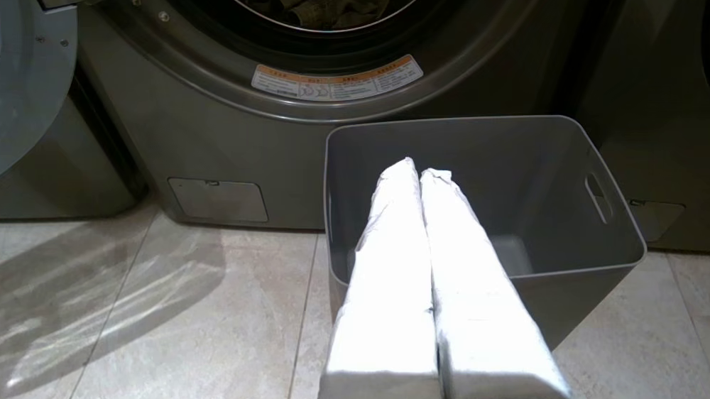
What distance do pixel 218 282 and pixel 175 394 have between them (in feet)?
0.641

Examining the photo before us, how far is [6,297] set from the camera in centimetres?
83.3

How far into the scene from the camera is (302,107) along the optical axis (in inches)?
26.60

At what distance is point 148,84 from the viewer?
2.131 ft

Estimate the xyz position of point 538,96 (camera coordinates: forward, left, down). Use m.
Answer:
(0.646, -0.260, -0.145)

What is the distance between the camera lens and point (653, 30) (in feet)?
1.755

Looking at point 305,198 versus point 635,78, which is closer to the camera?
point 635,78

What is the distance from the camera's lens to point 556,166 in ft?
2.301

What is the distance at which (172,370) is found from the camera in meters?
0.735

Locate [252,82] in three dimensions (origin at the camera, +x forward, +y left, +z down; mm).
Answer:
(667, 145, -167)

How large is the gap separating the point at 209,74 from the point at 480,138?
1.296 feet

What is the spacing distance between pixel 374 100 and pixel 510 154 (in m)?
0.226

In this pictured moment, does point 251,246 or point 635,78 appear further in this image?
point 251,246

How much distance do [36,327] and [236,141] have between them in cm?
46.9

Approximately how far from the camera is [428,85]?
641 millimetres

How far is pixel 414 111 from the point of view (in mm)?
655

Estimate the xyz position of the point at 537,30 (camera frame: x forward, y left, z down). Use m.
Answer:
(0.568, -0.227, -0.210)

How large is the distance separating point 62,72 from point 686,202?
2.971ft

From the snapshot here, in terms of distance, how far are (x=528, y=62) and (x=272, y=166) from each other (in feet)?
1.350

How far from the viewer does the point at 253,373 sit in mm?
729
